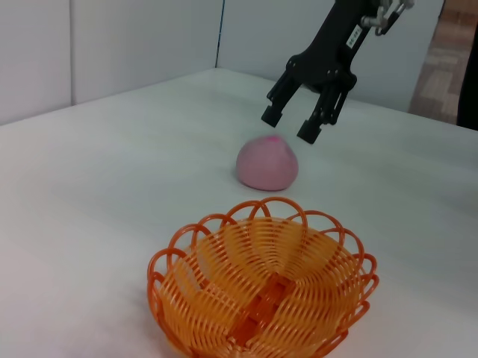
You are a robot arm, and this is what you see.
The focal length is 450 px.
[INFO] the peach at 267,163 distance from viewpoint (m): 0.428
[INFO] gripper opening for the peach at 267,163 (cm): 6.0
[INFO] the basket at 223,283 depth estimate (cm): 29.3
